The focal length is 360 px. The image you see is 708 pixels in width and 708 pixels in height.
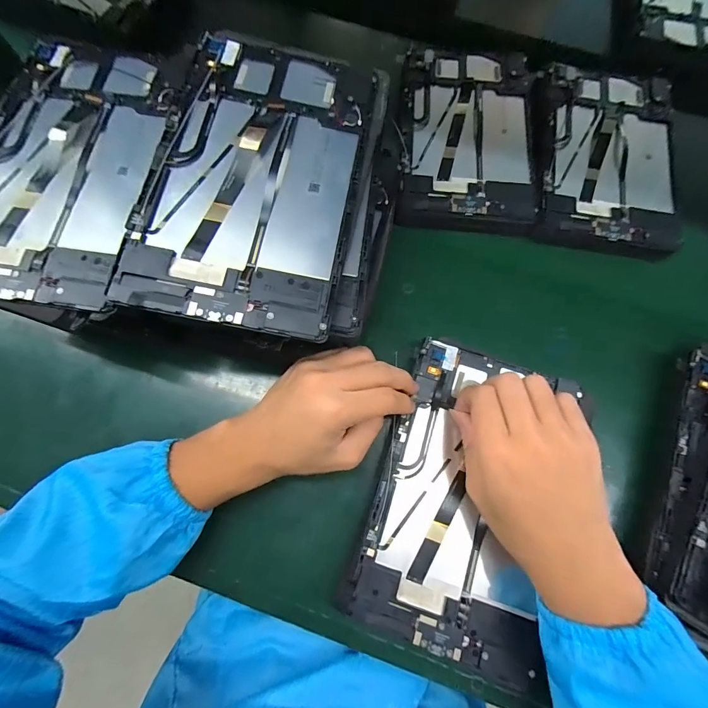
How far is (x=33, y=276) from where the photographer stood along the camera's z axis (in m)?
0.253

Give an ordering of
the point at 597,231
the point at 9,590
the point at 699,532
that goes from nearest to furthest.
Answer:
the point at 9,590 → the point at 699,532 → the point at 597,231

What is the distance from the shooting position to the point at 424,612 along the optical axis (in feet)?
0.911

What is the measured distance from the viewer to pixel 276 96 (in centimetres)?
28.6

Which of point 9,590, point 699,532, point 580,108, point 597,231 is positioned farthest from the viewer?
point 580,108

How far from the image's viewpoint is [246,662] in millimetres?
387

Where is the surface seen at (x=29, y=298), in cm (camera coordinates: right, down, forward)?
(-22.6, -3.9, 24.9)

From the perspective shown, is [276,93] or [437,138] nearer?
[276,93]

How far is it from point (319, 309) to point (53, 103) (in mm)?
298

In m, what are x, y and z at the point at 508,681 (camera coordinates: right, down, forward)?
(0.115, 0.243, 0.265)

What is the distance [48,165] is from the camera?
280 millimetres

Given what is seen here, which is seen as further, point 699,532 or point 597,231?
point 597,231

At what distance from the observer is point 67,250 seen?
0.852 feet

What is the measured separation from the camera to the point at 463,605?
279mm

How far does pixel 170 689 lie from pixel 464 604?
347 mm

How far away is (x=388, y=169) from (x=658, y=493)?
0.400 meters

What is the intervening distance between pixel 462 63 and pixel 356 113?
260mm

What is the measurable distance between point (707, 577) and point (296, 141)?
44.9cm

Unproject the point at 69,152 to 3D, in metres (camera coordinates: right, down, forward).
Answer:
(-0.226, -0.160, 0.283)

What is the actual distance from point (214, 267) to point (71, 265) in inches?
4.18

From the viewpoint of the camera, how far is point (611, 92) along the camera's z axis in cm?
43.0

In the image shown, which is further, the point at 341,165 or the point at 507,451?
the point at 341,165

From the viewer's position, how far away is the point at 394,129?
404mm
